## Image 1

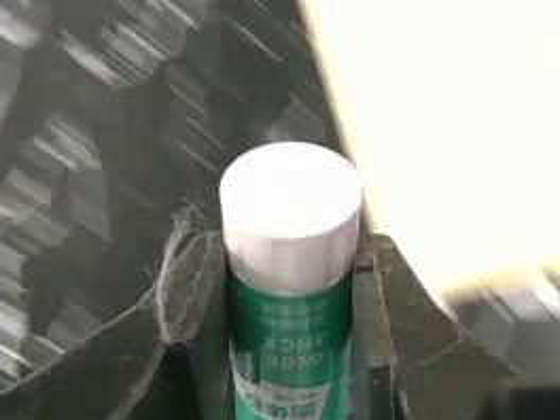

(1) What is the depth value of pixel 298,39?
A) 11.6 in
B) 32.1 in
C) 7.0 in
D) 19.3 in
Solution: A)
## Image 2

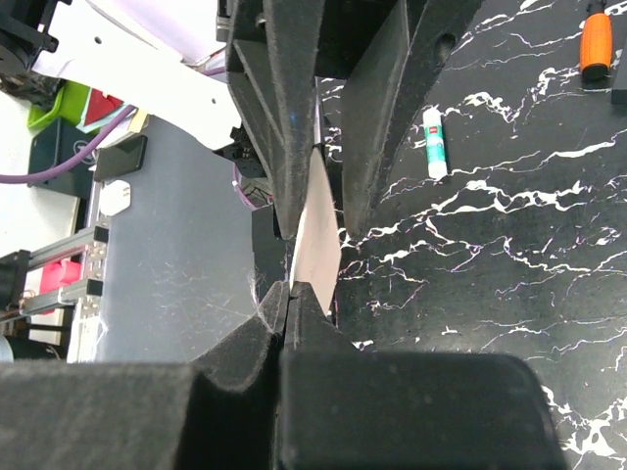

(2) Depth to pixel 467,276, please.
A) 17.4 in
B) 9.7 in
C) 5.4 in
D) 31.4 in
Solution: A)
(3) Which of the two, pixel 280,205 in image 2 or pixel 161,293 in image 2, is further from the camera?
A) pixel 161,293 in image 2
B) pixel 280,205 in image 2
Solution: A)
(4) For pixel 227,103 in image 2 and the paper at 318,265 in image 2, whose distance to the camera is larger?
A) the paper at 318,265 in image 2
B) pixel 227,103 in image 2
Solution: B)
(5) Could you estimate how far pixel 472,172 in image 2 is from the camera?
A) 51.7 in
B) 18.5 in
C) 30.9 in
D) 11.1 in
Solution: B)
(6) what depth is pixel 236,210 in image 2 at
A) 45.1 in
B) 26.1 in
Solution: B)
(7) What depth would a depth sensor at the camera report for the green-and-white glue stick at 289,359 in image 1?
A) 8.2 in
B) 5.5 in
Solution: B)
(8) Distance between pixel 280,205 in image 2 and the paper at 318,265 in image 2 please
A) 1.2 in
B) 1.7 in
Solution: A)
